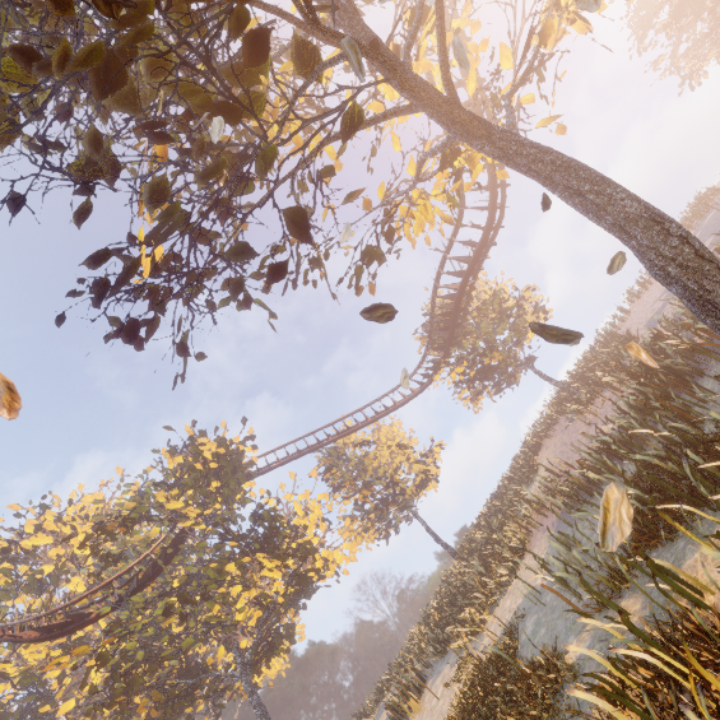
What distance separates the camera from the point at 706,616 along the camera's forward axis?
461 cm

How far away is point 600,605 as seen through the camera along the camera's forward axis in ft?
25.6

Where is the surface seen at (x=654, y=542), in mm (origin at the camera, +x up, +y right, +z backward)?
(-3113, 4993, -6996)

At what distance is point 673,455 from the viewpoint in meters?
7.79

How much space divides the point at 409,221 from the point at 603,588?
927cm

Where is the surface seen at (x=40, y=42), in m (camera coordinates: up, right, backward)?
(3.13, -3.17, -4.04)

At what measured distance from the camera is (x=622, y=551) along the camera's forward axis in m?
8.51

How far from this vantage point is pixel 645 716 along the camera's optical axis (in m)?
4.04

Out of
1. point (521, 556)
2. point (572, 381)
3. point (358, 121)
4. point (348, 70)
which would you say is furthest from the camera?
point (572, 381)

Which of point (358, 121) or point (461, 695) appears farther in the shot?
point (461, 695)

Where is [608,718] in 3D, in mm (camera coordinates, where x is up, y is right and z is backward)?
(-4398, 3038, -4950)

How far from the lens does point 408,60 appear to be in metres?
5.49

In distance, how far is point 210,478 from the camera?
79.2ft

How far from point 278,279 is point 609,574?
8041 millimetres

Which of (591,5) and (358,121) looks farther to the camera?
(358,121)

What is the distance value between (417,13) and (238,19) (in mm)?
3360

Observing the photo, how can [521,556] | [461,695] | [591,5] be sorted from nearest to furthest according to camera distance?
[591,5], [461,695], [521,556]

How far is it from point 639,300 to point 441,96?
34.3 meters

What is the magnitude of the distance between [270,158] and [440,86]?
7468mm

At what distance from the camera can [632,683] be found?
16.3 feet

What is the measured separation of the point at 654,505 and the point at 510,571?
1182 centimetres

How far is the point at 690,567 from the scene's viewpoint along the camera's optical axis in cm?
598

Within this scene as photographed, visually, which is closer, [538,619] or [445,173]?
[445,173]
